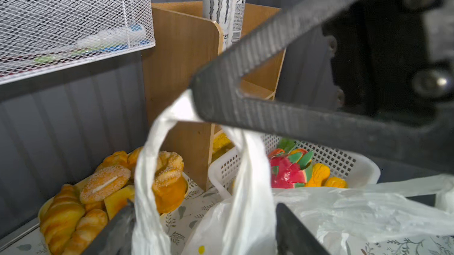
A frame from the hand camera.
Q: If this photo were flipped vertically, which side would the white basket at (10, 29) be on, left or right?
A: left
Q: To slide the white basket at (10, 29) to the nearest side edge of the photo, which way should it move, right or left?
A: left
